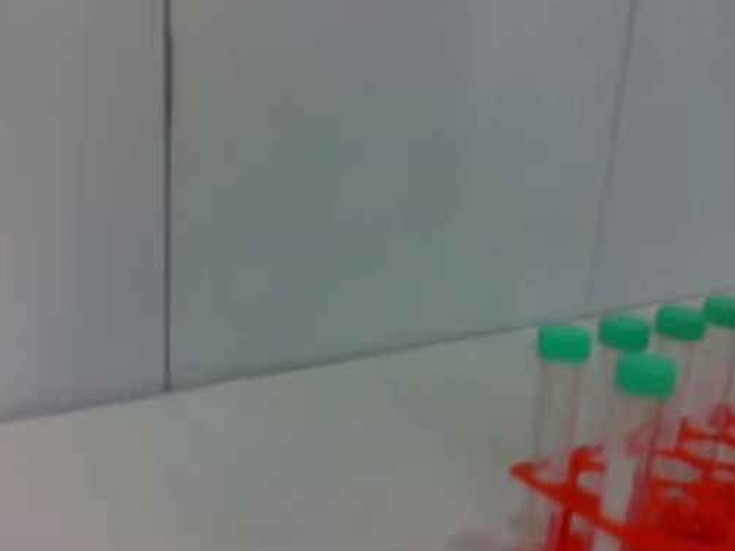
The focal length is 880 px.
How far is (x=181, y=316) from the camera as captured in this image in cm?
54.0

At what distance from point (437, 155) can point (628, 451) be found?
1.079 feet

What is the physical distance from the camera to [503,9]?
61.8 centimetres

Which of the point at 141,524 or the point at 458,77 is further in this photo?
the point at 458,77

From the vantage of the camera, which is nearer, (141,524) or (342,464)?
(141,524)

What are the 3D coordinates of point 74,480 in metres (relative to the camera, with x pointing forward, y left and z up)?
(0.438, 0.147, -0.103)

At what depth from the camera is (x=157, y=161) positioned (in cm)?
50.2

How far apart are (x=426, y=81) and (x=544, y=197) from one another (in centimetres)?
15.7

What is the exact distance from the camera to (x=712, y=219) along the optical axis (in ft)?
2.757

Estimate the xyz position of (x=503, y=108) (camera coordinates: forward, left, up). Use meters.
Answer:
(0.646, -0.097, 0.120)

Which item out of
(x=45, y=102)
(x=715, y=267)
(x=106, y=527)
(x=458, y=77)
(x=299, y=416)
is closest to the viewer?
(x=106, y=527)

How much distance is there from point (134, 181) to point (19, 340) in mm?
109

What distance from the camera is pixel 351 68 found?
22.05 inches

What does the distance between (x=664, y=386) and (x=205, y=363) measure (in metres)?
0.319

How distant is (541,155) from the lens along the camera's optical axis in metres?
0.683

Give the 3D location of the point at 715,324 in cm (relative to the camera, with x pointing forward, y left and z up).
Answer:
(41.8, -16.0, -2.3)

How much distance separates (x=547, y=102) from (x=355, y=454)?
12.64 inches

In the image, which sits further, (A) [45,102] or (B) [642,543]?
(A) [45,102]

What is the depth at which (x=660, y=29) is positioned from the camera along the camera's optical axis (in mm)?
719

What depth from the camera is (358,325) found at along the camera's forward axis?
62.6 cm

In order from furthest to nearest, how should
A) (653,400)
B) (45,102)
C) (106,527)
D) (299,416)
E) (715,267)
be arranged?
(715,267)
(299,416)
(45,102)
(106,527)
(653,400)

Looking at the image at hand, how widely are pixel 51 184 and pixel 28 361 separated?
102 mm

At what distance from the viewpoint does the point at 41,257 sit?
1.571 feet
